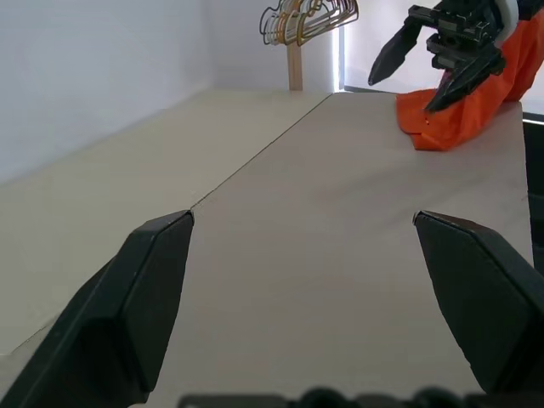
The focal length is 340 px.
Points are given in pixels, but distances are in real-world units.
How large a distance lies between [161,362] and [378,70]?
1.186 ft

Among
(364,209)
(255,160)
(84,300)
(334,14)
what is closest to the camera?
(84,300)

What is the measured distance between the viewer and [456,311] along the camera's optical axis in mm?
80

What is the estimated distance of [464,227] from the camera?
8.0 cm

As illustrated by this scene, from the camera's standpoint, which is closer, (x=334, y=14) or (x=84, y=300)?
(x=84, y=300)

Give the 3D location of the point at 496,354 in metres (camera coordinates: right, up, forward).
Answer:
(0.046, -0.031, 0.067)

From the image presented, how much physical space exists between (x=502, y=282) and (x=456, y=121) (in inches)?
22.41

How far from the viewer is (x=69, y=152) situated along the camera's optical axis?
675mm

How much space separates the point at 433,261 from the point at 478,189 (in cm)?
38.4

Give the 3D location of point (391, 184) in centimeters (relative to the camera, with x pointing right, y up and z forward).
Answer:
(16.1, 2.7, 44.4)

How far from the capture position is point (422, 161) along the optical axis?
1.597ft

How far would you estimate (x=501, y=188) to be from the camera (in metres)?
0.408

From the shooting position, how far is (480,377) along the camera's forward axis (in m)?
0.073

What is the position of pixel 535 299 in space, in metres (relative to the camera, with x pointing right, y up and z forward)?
(0.048, -0.017, 0.060)

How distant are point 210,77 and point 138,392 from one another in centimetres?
101.7

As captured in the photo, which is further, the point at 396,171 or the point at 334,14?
the point at 334,14

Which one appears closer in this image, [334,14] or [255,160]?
[255,160]

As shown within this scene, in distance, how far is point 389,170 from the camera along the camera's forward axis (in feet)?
1.566

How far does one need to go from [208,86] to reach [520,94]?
0.761 m

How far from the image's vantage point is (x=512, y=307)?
0.063 meters

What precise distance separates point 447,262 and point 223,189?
416mm

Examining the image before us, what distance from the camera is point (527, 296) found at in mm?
60

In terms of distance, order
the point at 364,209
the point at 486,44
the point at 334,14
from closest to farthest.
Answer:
the point at 486,44 < the point at 364,209 < the point at 334,14
